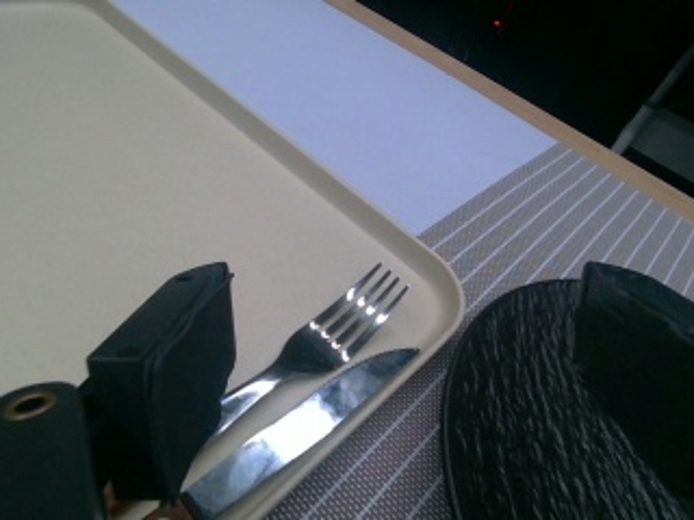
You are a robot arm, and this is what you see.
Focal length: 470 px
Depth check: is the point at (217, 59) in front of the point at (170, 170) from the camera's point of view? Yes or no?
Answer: no
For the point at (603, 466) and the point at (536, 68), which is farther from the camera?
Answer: the point at (536, 68)
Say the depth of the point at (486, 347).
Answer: 7.8 inches
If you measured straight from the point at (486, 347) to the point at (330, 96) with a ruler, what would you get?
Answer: 9.6 inches
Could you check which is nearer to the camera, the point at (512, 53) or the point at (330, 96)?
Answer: the point at (330, 96)
